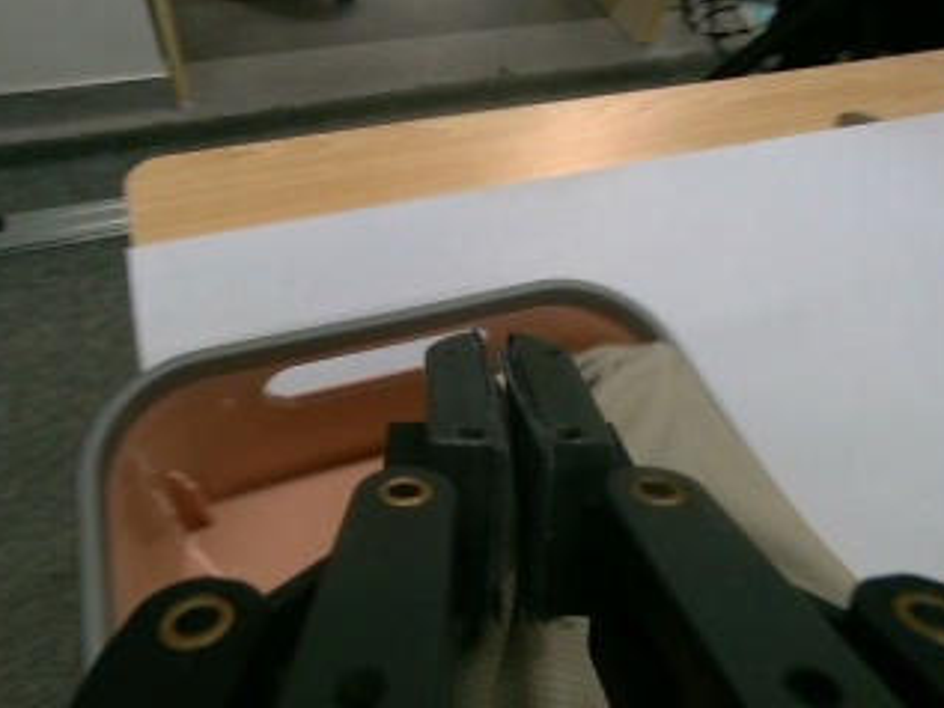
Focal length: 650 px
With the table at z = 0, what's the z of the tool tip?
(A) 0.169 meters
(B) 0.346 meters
(A)
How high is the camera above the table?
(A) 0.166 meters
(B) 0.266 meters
(B)
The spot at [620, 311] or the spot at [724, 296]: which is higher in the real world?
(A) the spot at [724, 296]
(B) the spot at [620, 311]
(B)
